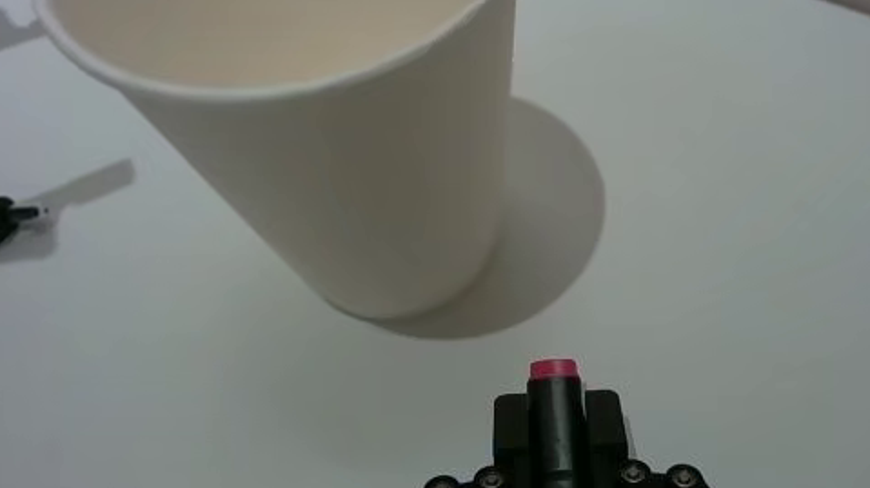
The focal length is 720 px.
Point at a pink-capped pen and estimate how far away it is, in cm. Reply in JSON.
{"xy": [551, 461], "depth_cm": 14.8}
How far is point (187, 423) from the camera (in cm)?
20.0
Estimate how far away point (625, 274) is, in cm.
21.8
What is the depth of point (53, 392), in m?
0.200
